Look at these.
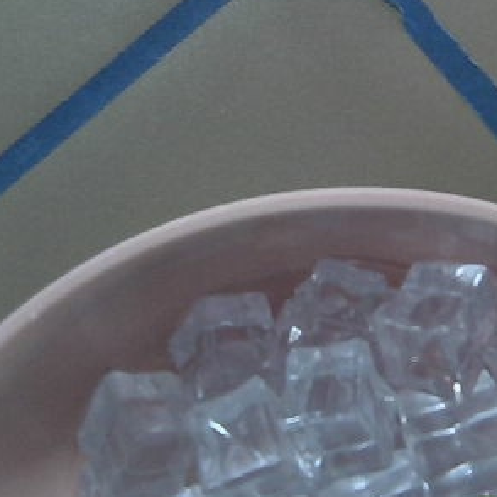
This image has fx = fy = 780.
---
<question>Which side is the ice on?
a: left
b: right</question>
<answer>b</answer>
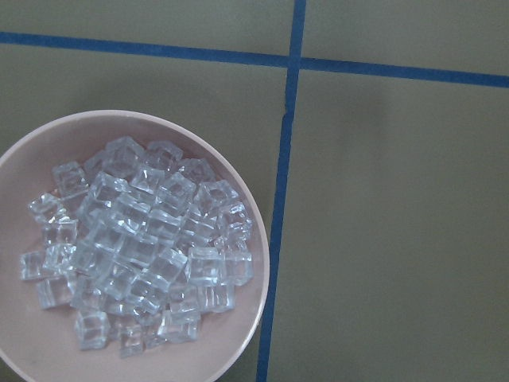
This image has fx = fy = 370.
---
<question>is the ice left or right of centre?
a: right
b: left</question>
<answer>b</answer>
